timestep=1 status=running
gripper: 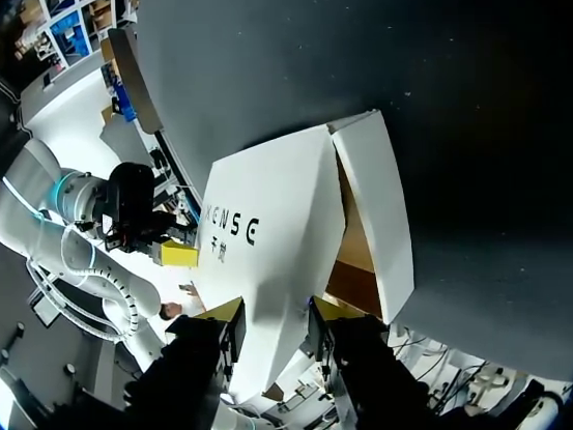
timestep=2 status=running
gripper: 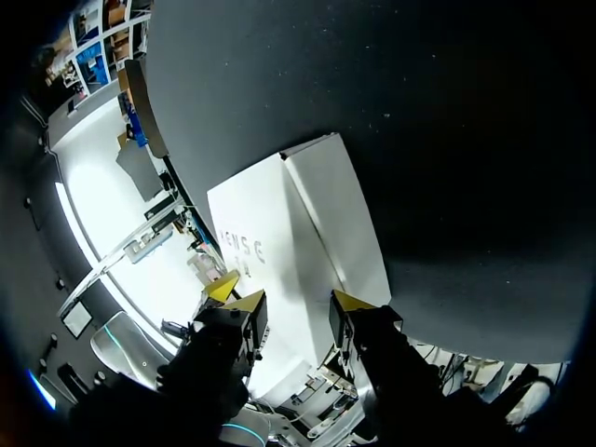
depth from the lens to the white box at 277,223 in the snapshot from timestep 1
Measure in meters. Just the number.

0.122

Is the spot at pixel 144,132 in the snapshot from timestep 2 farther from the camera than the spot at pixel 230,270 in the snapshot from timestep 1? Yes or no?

Yes

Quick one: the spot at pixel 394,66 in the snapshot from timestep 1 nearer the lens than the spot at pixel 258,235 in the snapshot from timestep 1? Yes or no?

Yes

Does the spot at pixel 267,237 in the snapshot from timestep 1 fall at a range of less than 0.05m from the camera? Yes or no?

No

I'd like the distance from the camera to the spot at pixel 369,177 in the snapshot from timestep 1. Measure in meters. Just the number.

0.101

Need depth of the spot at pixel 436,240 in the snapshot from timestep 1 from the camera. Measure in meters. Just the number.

0.112

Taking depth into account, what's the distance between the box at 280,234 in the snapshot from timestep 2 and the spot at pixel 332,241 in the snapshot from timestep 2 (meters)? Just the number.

0.027

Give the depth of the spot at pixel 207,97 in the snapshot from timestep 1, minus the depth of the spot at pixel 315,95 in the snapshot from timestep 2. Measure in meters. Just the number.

0.155

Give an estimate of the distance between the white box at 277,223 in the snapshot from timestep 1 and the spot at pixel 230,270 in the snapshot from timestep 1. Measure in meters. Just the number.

0.065

